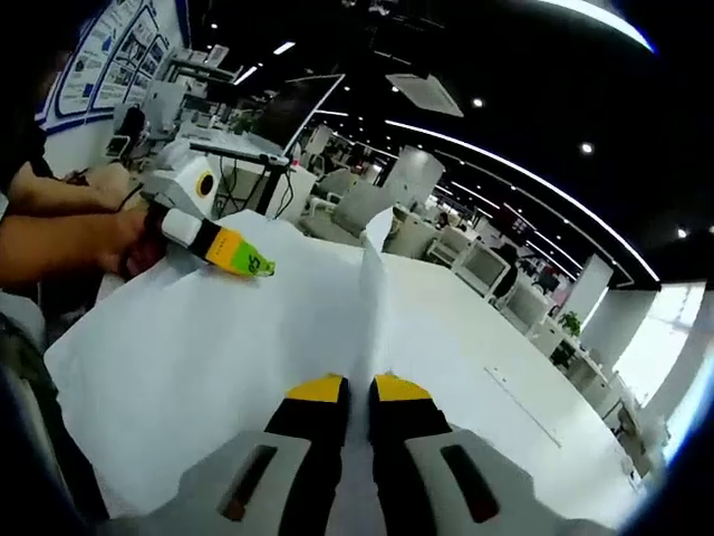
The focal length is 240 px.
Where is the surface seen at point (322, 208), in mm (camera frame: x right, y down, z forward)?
(-331, -605, 2190)

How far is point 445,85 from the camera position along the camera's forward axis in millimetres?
2076

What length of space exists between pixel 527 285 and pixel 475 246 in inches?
27.47

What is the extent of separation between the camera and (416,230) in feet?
11.622

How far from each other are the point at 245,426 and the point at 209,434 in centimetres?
5.3

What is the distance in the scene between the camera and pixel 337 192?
108.87 inches

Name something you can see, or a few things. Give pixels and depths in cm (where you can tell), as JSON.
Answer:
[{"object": "table", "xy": [491, 335], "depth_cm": 58.3}, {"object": "desk we see office chairs", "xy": [368, 207], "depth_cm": 203.4}, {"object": "papers", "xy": [368, 290]}, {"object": "white column", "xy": [415, 175]}]

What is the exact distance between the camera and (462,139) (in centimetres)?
375.8

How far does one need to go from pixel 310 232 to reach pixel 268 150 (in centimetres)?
127.4

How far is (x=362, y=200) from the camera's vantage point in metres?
2.063

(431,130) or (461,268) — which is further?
(431,130)

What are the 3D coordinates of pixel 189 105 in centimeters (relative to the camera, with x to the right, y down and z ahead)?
(-300.2, -295.4, 255.6)

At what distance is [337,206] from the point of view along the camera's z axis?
2.124 meters

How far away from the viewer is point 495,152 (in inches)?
134.42

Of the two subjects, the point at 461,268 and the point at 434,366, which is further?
the point at 461,268

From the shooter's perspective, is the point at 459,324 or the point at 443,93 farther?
the point at 443,93

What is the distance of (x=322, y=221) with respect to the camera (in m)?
2.051

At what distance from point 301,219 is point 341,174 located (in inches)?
49.33
